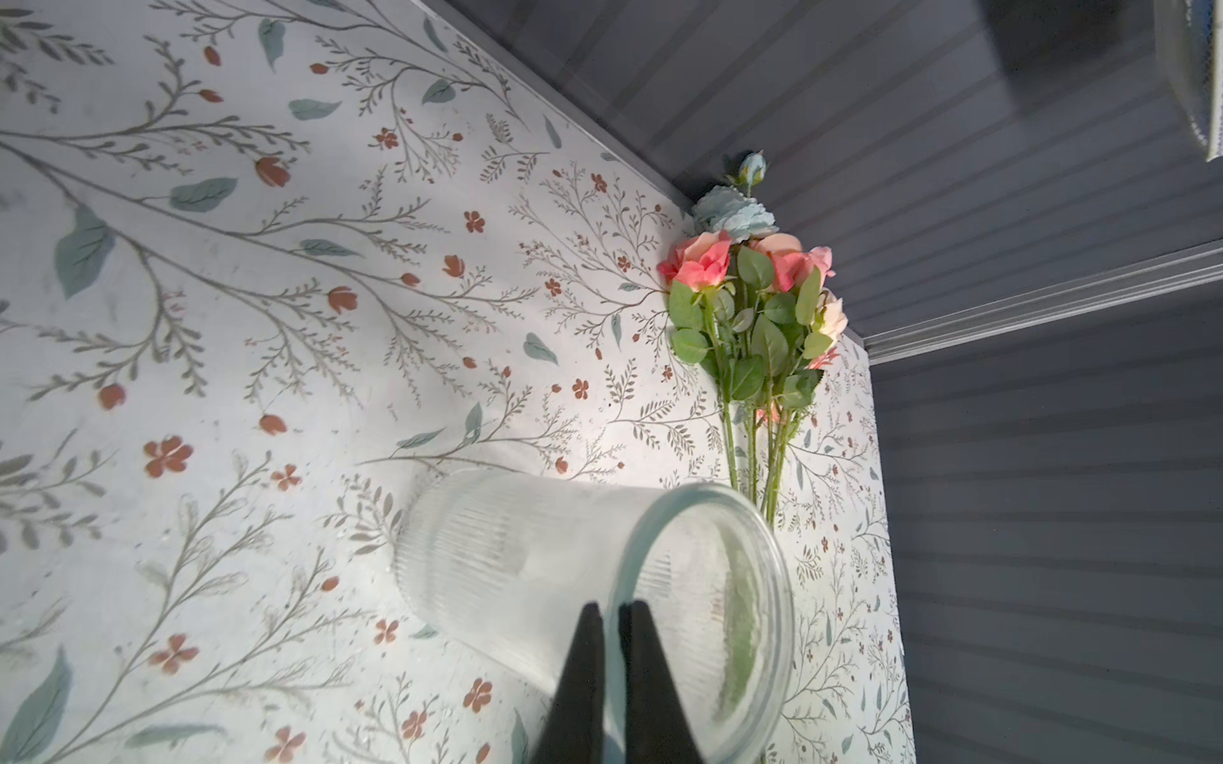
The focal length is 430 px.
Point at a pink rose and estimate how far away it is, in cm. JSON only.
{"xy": [698, 263], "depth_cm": 42.3}
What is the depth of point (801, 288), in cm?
44.1
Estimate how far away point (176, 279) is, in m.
0.21
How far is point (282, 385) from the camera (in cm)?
22.5
